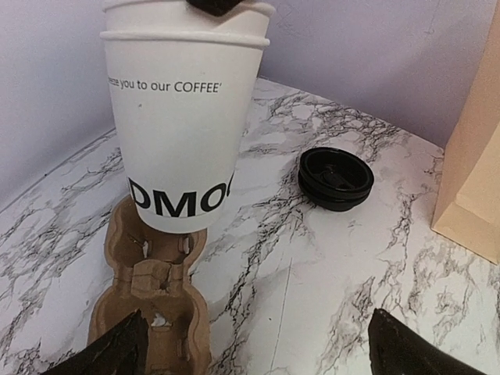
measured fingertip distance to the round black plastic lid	0.264m.
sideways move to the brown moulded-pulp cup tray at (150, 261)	0.094m to the left.
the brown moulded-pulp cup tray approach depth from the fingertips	0.108m.
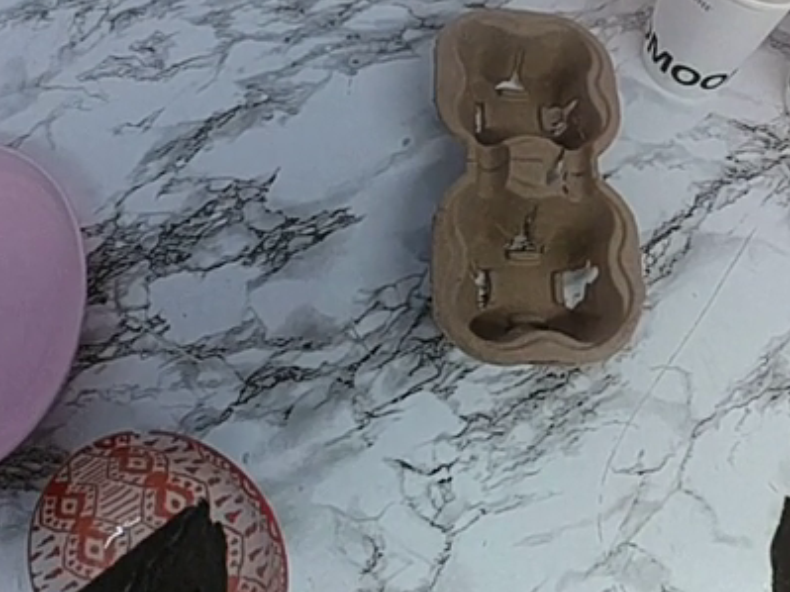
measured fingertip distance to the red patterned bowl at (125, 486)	0.253m.
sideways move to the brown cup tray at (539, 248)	0.025m to the right.
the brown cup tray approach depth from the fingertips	0.264m.
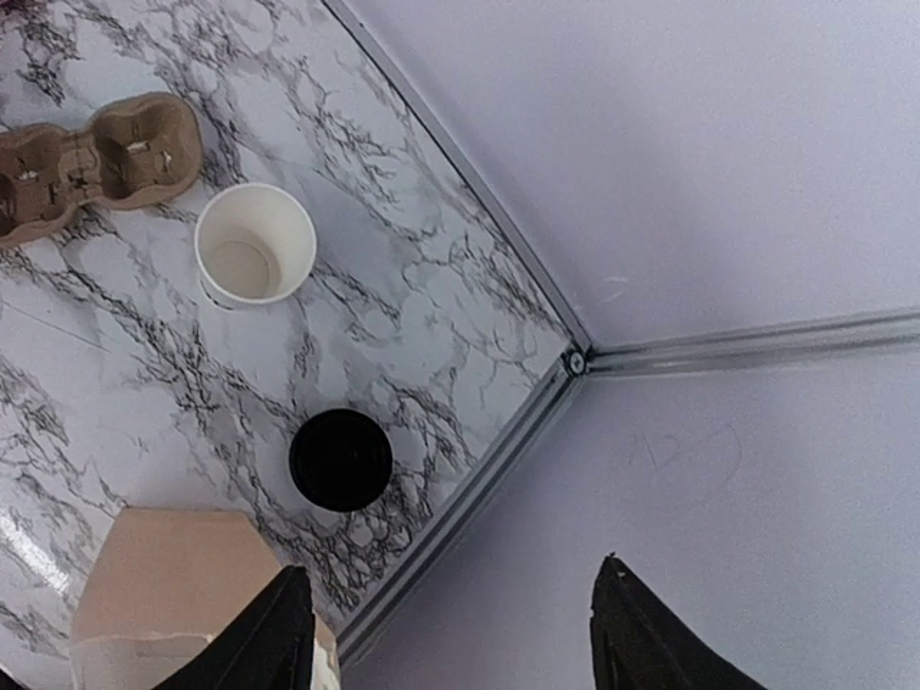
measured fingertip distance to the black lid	0.342m.
